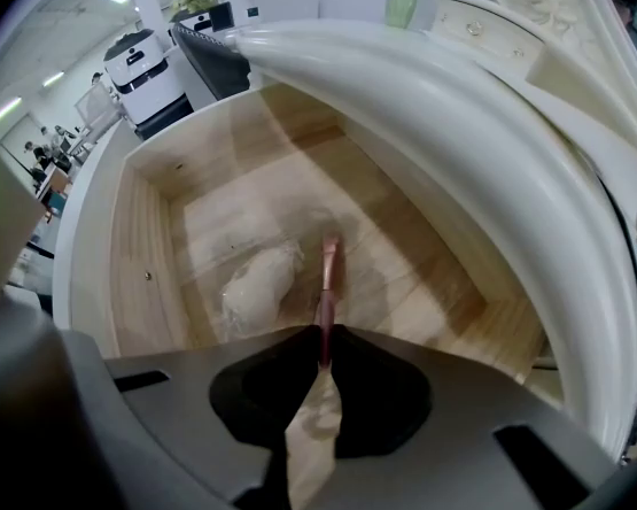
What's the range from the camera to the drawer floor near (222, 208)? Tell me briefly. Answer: The drawer floor near (222, 208) sits 16.4 cm from the camera.
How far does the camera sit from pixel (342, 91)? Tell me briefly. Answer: In this image, the depth of pixel (342, 91) is roughly 4.8 cm.
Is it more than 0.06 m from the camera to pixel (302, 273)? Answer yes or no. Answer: yes
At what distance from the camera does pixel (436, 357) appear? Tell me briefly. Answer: Pixel (436, 357) has a depth from the camera of 6.3 cm.
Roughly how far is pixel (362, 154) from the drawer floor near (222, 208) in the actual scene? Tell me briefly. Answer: The 3D distance between pixel (362, 154) and the drawer floor near (222, 208) comes to 16.9 cm.
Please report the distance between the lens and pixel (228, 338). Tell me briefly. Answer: Relative to the camera, pixel (228, 338) sits at a depth of 13.0 cm.
